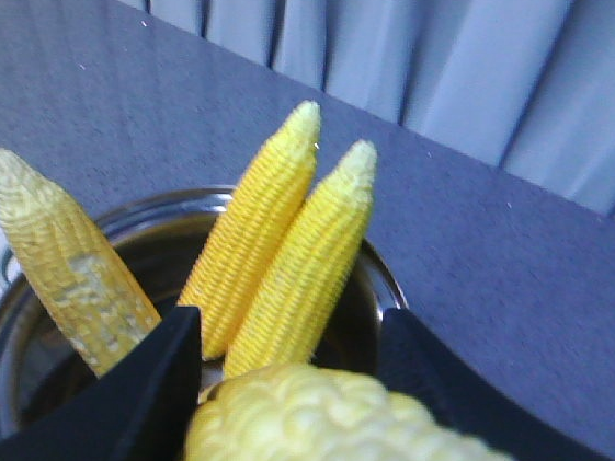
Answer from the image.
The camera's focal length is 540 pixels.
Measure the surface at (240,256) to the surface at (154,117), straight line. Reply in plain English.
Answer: roughly 381 mm
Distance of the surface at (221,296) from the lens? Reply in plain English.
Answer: Roughly 344 mm from the viewpoint.
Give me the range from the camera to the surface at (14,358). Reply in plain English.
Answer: That's 298 mm.
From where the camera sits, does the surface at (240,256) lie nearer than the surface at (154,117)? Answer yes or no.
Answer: yes
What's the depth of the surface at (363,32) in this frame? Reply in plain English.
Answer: Approximately 641 mm.
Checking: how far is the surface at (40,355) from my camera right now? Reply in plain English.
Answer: 315 mm or so.
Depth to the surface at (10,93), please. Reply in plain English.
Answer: Maybe 669 mm.
